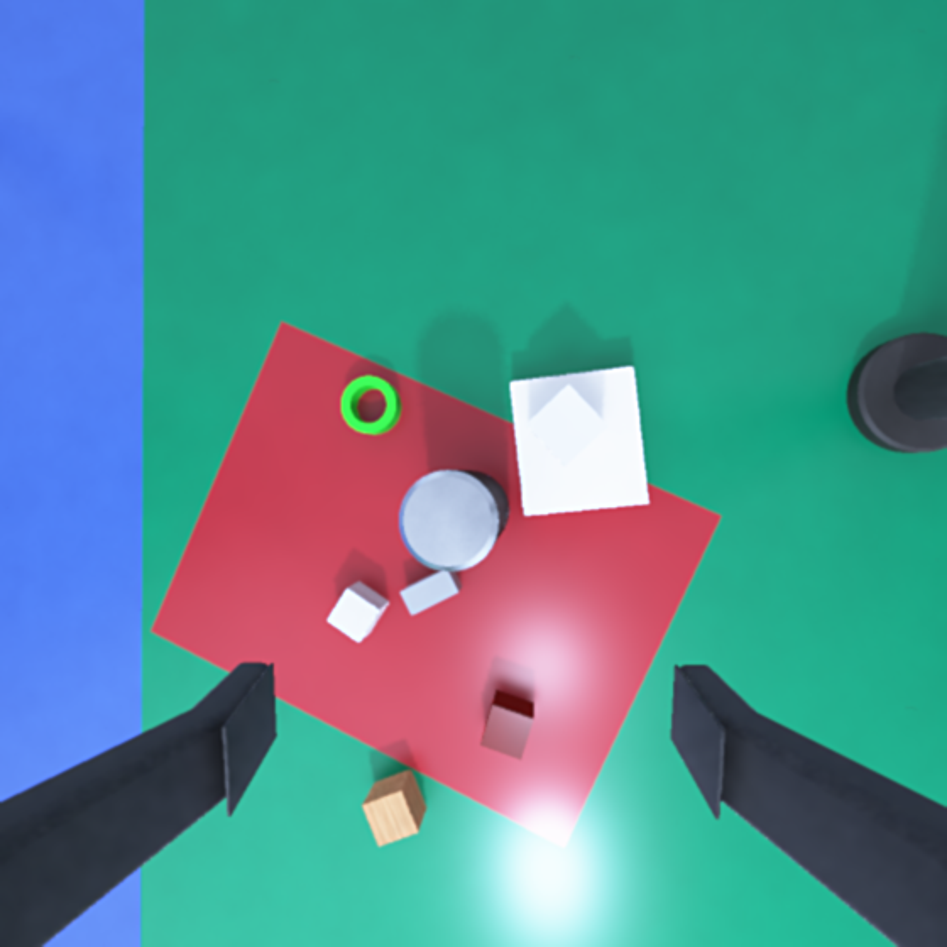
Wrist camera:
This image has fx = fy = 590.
Query: Check whether the block seen at (357, 611) sits less than 300 millimetres away from the jaw tips.
Result: No
Query: Along the tool's pointing axis, how far past the tip is the roll of tape seen at (354, 398)?
Result: 383 millimetres ahead.
Query: Would the tool's pointing direction hit within 50 millimetres of the block seen at (430, 591)?
Result: No
Query: The block seen at (508, 724) sits on which side of the fingers, left or right?
Result: Easy: right.
Query: Which is in closer range of the fingertips, the cube seen at (394, 807) or the can seen at (454, 518)?
Result: The can sits closer.
Query: Need to align with the roll of tape seen at (354, 398): what's my horizontal and vertical correction?
Result: 102 millimetres to the left and 63 millimetres up.
Query: In the wrist camera image, what side-to-side and up-down translation aligns the tool tip with the box seen at (597, 465)?
Result: Slide 96 millimetres to the right and 11 millimetres up.
